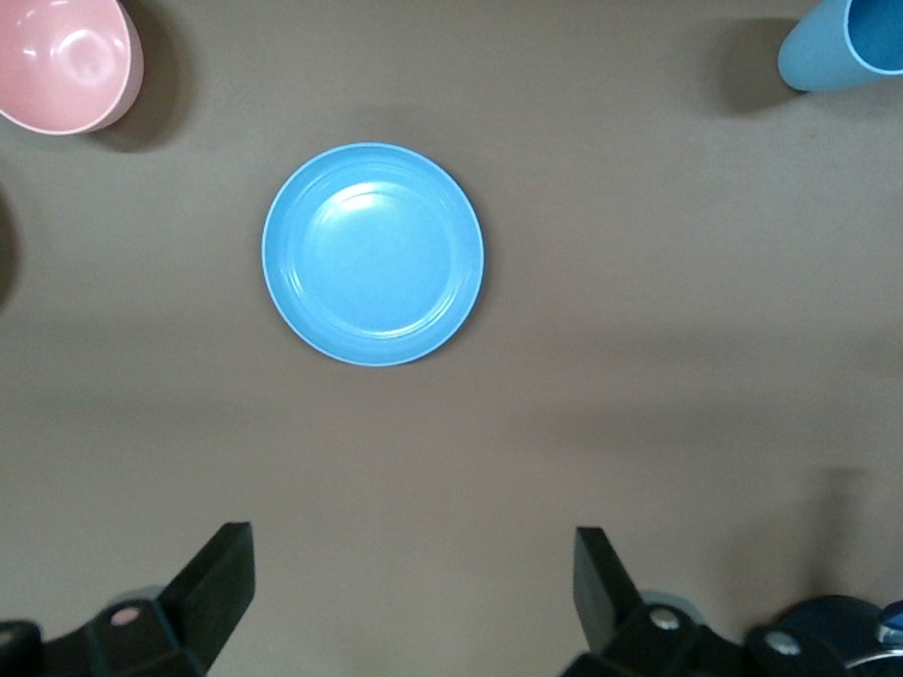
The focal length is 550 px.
* **closer to viewer the cup located at (847, 43) vs the pink bowl located at (64, 59):** The cup.
* **width (the blue plate located at (374, 254)):** 8 in.
* **distance from camera to the blue plate located at (374, 254):** 20 in.
